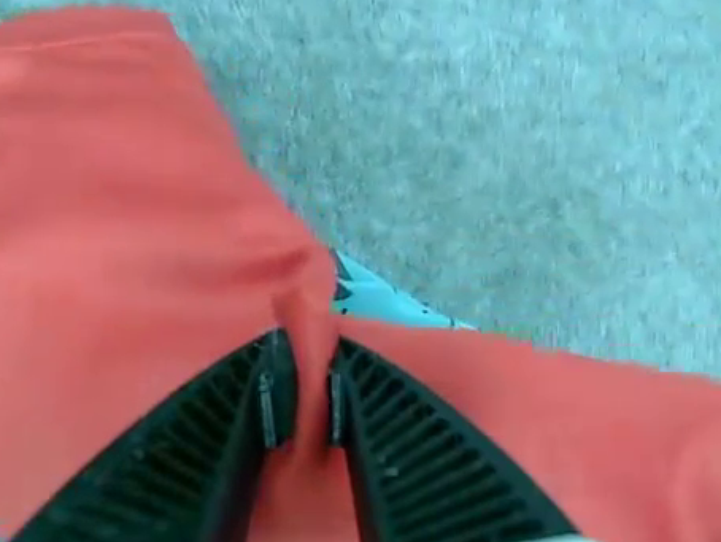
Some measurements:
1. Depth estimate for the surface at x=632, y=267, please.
15.1 inches.
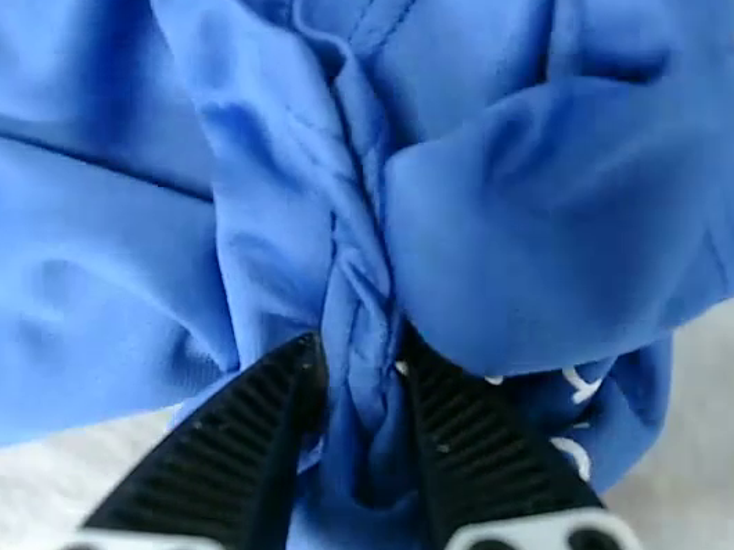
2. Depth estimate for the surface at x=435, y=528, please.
3.2 inches.
